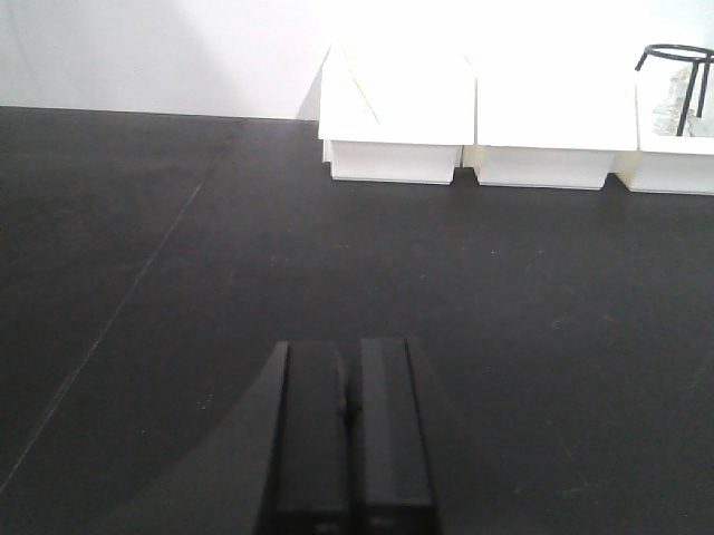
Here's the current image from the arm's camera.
Of the surface at (362, 159) and the surface at (160, 402), the one farther from the camera is the surface at (362, 159).
The scene depth at the surface at (263, 266) is 0.443 m.
The image puts the surface at (607, 120) at a depth of 0.547 m.
The image puts the surface at (172, 340) at a depth of 0.363 m.
Of the pair the surface at (443, 482) and the surface at (324, 231), the one farther out is the surface at (324, 231).
The direct distance between the surface at (160, 402) and the surface at (607, 120) works out to 0.481 m.
A straight line from the surface at (443, 482) to the surface at (263, 266) would be 0.380 m long.
